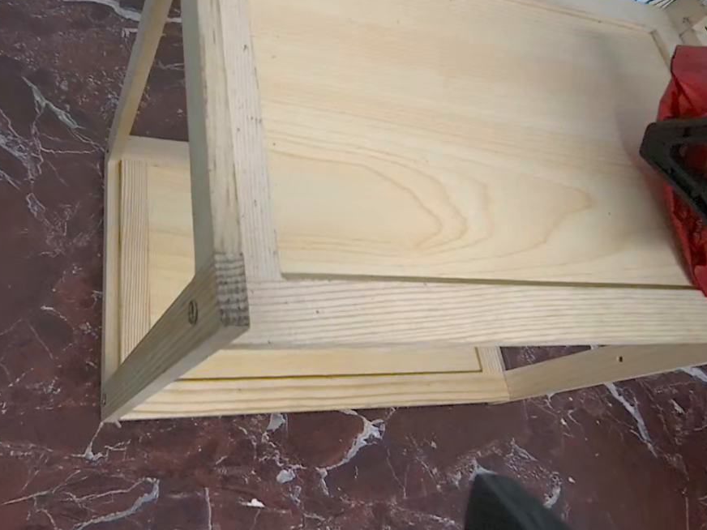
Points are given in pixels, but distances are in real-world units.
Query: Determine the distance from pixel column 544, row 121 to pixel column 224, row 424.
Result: 0.25 meters
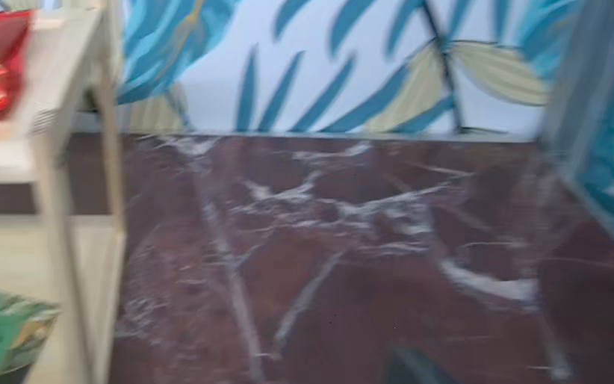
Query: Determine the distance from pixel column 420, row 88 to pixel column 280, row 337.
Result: 0.36 meters
